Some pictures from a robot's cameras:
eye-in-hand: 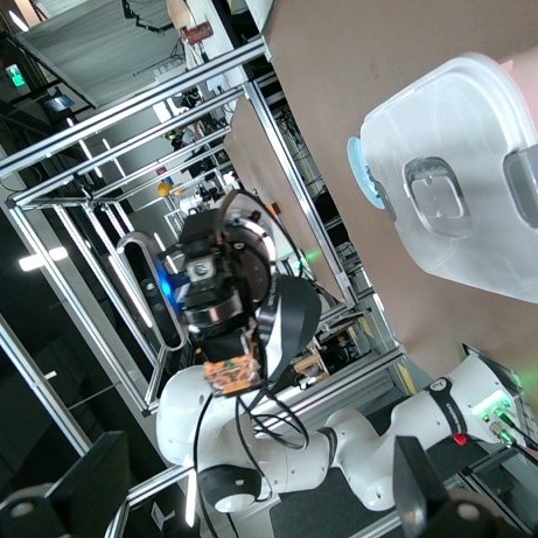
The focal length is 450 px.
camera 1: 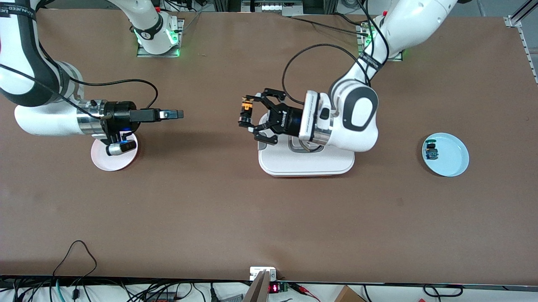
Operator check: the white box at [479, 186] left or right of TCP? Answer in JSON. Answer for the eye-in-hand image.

{"result": "right"}

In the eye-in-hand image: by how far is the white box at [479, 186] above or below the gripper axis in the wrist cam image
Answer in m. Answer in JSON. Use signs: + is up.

{"up_m": 0.117}

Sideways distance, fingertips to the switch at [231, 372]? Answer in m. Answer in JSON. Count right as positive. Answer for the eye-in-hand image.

{"right_m": -0.056}

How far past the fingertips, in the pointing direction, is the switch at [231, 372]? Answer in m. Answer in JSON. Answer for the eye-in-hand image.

{"result_m": 0.329}

